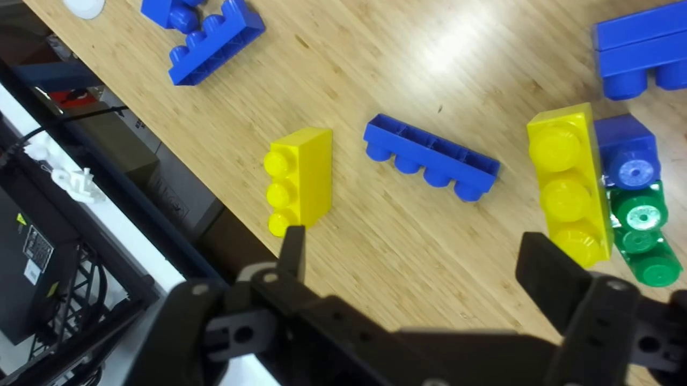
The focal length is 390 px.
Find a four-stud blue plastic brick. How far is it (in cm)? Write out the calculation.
Location: (429, 157)
Endpoints: (364, 132), (492, 185)
Size in the image = √((492 − 364)² + (185 − 132)²) = 139 px
Actual size ≈ 13.1 cm
Depth = focal length × actual size / size in the image = 390 × 13.1 / 139 = 36.8 cm
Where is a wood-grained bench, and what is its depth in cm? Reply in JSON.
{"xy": [375, 64], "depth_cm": 40.0}
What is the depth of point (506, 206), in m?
0.390
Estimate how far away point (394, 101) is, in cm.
40.5
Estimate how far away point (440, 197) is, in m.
0.421
